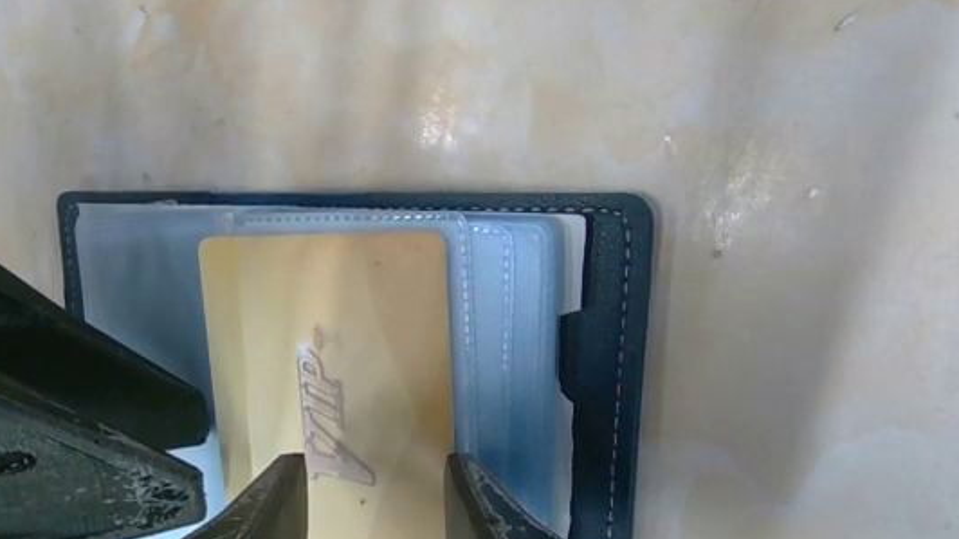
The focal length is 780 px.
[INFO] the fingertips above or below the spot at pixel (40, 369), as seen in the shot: Below
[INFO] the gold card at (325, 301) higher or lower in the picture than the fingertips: Higher
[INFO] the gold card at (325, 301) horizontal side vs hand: Left
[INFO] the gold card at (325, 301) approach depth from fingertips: 28 millimetres
